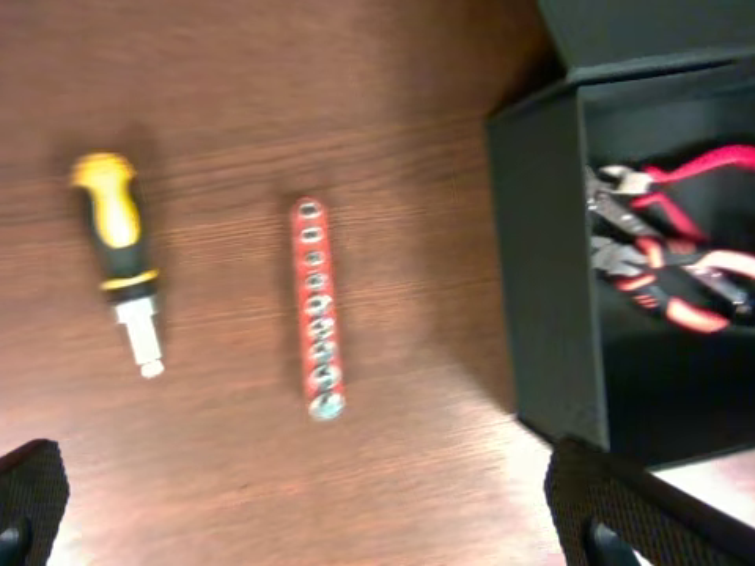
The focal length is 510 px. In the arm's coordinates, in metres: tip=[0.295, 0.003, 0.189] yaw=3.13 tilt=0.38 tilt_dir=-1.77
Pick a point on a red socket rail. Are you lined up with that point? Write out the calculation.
Red socket rail: at (315, 307)
Where the gripper would land: (282, 313)
Error right in the picture ≈ 0.018 m
Error up in the picture ≈ 0.004 m
Picture right, in the arm's axes = (cos(yaw), sin(yaw)) = (cos(3.13), sin(3.13)) = (-1.000, 0.012)
Picture up, in the arm's axes = (-sin(yaw), cos(yaw)) = (-0.012, -1.000)
Move = error right × picture right + error up × picture up = 0.018 × (-1.000, 0.012) + 0.004 × (-0.012, -1.000) = (-0.018, -0.004) m
Goal = tip + move = (0.295, 0.003) + (-0.018, -0.004) = (0.277, -0.001) m
Length of the move = √((-0.018)² + (-0.004)²) = 0.018 m
Lined up (within 0.02 m)? 0.018 < 0.02, so yes
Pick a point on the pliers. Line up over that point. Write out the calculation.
Pliers: at (678, 219)
Where the gripper would land: (282, 313)
Error right in the picture ≈ 0.229 m
Error up in the picture ≈ 0.056 m
Picture right, in the arm's axes = (cos(yaw), sin(yaw)) = (cos(3.13), sin(3.13)) = (-1.000, 0.012)
Picture up, in the arm's axes = (-sin(yaw), cos(yaw)) = (-0.012, -1.000)
Move = error right × picture right + error up × picture up = 0.229 × (-1.000, 0.012) + 0.056 × (-0.012, -1.000) = (-0.230, -0.053) m
Goal = tip + move = (0.295, 0.003) + (-0.230, -0.053) = (0.065, -0.050) m
Length of the move = √((-0.230)² + (-0.053)²) = 0.236 m
Lined up before the move (within 0.02 m)? 0.236 ≥ 0.02, so no
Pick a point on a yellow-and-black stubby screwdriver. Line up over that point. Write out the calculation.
Yellow-and-black stubby screwdriver: at (120, 250)
Where the gripper would land: (282, 313)
Error right in the picture ≈ -0.080 m
Error up in the picture ≈ 0.036 m
Picture right, in the arm's axes = (cos(yaw), sin(yaw)) = (cos(3.13), sin(3.13)) = (-1.000, 0.012)
Picture up, in the arm's axes = (-sin(yaw), cos(yaw)) = (-0.012, -1.000)
Move = error right × picture right + error up × picture up = -0.080 × (-1.000, 0.012) + 0.036 × (-0.012, -1.000) = (0.080, -0.037) m
Goal = tip + move = (0.295, 0.003) + (0.080, -0.037) = (0.375, -0.034) m
Length of the move = √(0.080² + (-0.037)²) = 0.088 m
Lined up before the move (within 0.02 m)? 0.088 ≥ 0.02, so no
